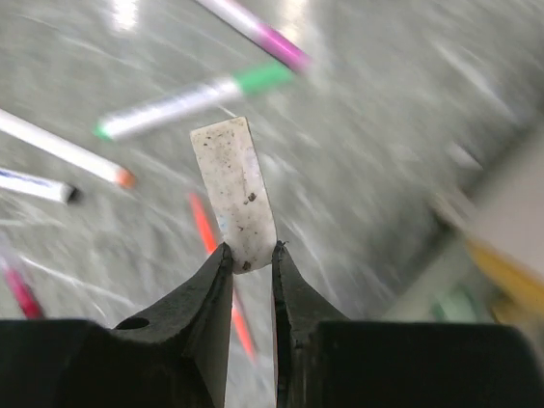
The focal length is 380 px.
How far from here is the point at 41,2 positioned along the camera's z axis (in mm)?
217

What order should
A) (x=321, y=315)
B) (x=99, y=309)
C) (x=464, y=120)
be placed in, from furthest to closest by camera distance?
(x=99, y=309) → (x=464, y=120) → (x=321, y=315)

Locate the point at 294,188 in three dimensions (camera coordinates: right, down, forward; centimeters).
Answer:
(1.6, -1.1, 26.4)

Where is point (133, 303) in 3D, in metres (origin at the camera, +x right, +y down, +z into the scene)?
(-0.104, 0.074, 0.281)

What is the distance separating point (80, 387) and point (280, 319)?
0.052 meters

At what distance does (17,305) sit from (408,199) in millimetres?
296

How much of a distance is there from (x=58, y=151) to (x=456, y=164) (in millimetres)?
268

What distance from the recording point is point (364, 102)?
250 millimetres

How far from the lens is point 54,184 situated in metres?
0.244

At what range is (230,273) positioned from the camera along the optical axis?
11.9cm

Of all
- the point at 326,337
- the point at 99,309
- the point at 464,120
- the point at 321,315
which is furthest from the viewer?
the point at 99,309

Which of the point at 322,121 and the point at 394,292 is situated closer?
the point at 322,121

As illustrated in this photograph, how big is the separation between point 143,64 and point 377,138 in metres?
0.159

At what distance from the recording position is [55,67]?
0.228m

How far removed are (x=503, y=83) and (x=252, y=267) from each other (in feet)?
0.732

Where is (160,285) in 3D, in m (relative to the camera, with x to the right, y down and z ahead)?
(-0.082, 0.060, 0.278)

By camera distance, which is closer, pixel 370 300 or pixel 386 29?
pixel 386 29

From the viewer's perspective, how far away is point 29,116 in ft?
0.771

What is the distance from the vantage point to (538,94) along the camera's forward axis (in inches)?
10.14

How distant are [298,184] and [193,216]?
0.076m

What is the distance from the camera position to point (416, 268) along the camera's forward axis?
0.292m

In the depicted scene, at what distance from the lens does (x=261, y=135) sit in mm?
251

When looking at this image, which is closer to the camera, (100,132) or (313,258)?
(100,132)
